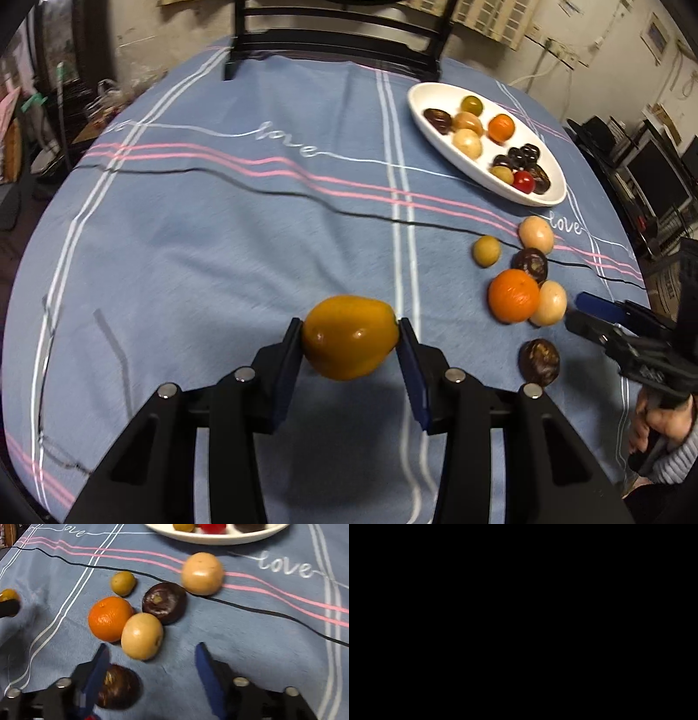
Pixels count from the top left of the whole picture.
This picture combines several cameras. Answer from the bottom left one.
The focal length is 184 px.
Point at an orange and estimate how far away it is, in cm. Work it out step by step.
Pixel: (111, 618)
Edge pixels: (97, 638), (120, 597)
Apparent size = sqrt((120 - 97)^2 + (638 - 597)^2) = 47 px
True size: about 4.3 cm
Depth = focal length * true size / apparent size = 184 * 4.3 / 47 = 16.8 cm
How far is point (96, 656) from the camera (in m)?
0.10
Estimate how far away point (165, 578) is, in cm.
20.4
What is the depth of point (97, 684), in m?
0.09
